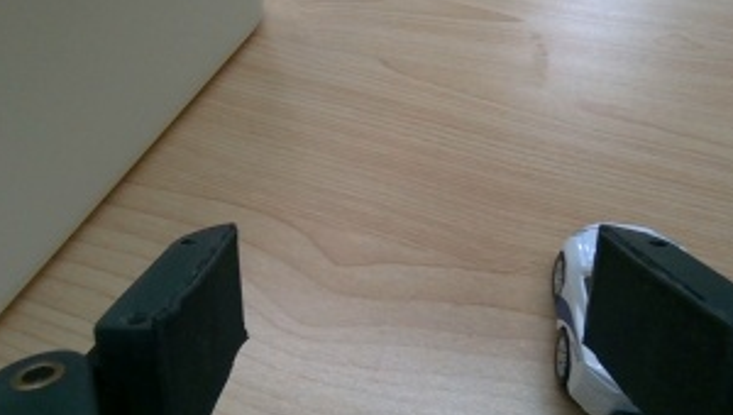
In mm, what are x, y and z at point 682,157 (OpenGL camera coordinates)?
(125, 20, -209)

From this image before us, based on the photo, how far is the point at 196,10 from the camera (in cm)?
21.4

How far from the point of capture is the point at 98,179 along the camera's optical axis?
0.195 metres

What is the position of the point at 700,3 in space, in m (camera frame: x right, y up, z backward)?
(0.169, 0.103, -0.271)

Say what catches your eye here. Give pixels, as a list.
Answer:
- small white toy car (577, 279)

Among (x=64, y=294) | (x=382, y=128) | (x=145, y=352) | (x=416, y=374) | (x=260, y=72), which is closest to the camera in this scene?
(x=145, y=352)

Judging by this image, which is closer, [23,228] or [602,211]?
[23,228]

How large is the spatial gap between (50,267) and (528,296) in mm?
168

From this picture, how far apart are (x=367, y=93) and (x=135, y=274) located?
0.401ft

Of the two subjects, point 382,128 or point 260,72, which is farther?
point 260,72

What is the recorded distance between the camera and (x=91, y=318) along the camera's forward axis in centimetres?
17.6

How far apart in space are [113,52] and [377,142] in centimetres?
10.1

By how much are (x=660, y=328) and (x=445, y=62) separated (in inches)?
7.54

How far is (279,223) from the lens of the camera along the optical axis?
197 mm

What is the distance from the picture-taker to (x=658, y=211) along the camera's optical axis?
194 millimetres

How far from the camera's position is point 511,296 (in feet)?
0.575

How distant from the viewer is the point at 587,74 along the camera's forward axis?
0.792 ft

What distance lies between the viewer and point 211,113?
23.5 cm
